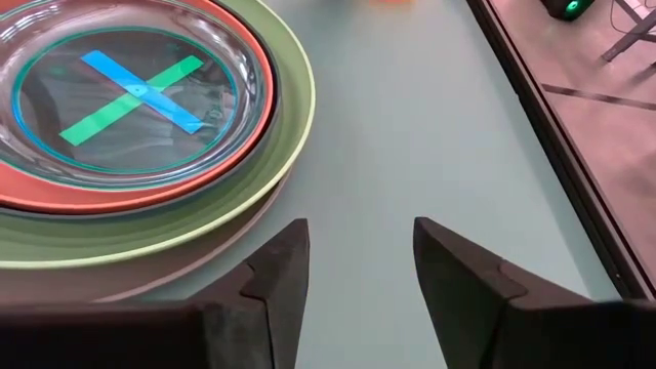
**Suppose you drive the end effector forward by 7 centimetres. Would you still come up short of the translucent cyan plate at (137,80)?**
yes

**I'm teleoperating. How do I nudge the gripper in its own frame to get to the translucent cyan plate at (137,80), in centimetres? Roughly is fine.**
The gripper should go 13 centimetres to the left, 4 centimetres up and 12 centimetres forward.

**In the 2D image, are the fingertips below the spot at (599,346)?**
No.

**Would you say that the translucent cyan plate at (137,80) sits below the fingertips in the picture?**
No.

